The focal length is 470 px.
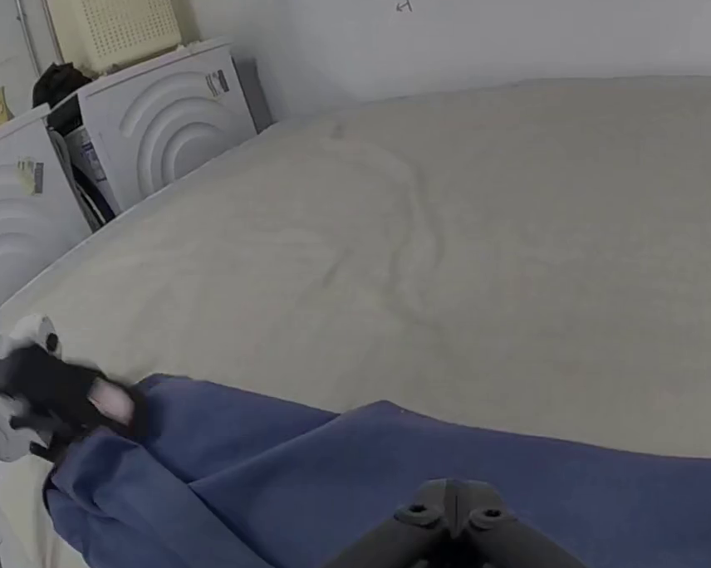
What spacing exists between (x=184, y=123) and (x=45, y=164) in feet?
1.47

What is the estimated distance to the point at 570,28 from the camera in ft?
3.03

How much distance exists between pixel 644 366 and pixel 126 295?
59.5 cm

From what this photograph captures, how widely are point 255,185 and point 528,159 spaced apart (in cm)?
47.3

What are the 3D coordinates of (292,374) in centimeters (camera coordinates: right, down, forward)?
(-4.6, 6.5, 33.7)

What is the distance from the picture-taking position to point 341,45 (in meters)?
1.33

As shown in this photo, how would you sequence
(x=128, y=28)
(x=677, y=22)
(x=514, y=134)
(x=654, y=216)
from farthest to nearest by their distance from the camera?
(x=128, y=28), (x=677, y=22), (x=514, y=134), (x=654, y=216)

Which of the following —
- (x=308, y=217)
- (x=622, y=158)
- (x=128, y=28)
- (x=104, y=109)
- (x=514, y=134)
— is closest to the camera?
(x=622, y=158)

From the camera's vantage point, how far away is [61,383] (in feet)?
0.86

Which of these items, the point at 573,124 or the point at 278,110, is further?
the point at 278,110

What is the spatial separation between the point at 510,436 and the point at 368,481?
0.233ft

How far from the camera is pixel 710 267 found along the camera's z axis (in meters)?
0.27

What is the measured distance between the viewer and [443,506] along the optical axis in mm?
92

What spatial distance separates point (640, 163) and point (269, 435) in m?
0.45

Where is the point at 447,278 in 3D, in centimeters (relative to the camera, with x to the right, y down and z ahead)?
(7.3, -0.4, 37.3)

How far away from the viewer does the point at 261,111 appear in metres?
1.68

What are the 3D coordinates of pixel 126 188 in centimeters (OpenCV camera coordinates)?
(-63.4, -25.0, 119.9)

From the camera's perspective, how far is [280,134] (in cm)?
118.3

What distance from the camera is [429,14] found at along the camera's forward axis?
1.12 m

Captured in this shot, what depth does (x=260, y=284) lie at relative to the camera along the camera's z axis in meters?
0.48

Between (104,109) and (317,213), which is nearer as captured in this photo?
(317,213)

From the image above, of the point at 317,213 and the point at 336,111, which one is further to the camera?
the point at 336,111

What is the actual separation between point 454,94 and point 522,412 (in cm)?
94.7
